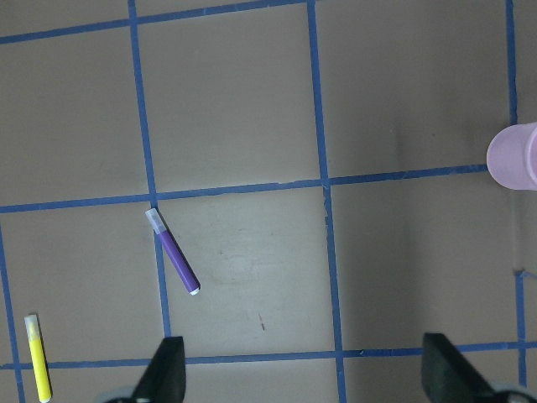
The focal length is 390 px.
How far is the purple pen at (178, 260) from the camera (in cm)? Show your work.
Real size ~ 13.2 cm
Edges: (149, 210), (196, 292)
Apparent size = sqrt((196 - 149)**2 + (292 - 210)**2) = 95 px
Depth = focal length * real size / apparent size = 390 * 13.2 / 95 = 54.2 cm
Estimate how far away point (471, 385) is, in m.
0.111
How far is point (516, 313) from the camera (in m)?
0.509
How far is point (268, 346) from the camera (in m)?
0.543
